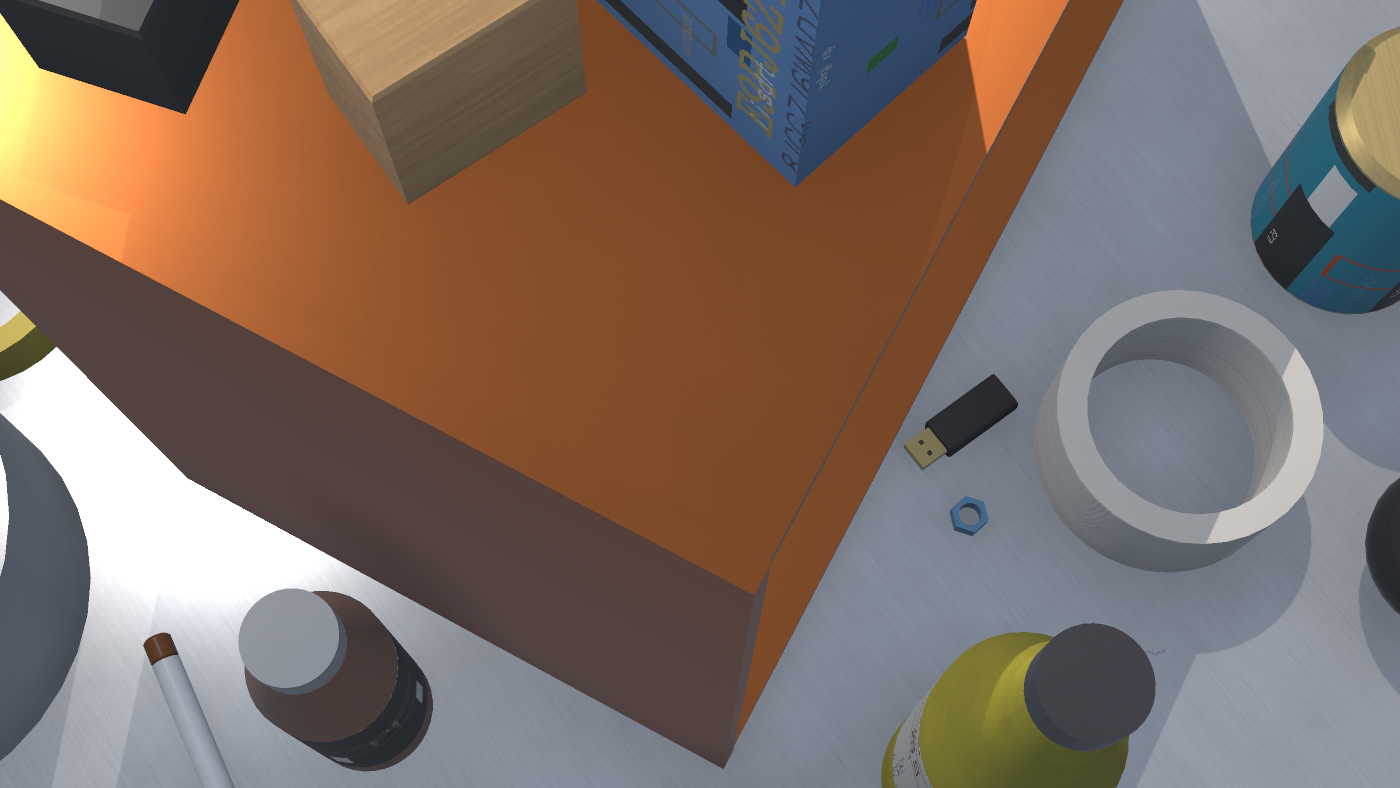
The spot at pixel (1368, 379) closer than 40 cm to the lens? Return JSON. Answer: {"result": false}
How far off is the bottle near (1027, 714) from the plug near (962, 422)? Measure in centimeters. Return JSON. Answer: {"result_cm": 24.6}
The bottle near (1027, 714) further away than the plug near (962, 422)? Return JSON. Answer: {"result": false}
